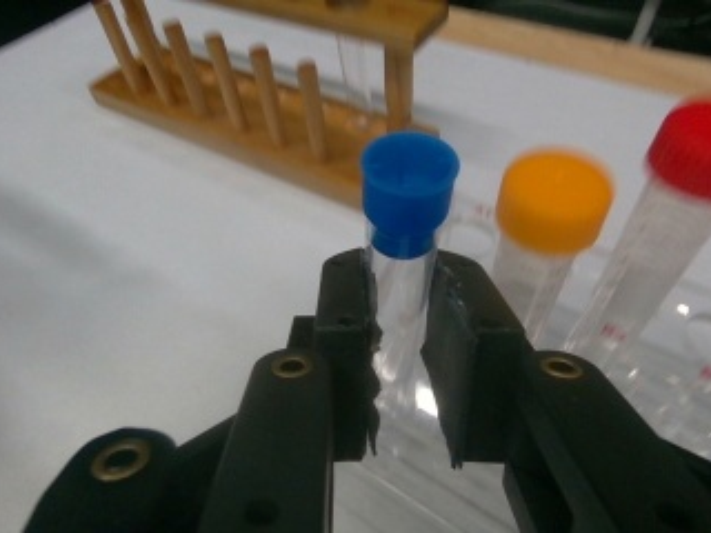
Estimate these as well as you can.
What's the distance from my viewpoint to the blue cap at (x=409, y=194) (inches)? 2.5
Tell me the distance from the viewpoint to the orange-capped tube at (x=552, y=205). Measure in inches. 3.5
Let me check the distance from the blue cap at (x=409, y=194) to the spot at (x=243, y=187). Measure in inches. 9.1
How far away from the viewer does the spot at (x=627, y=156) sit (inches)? 10.9
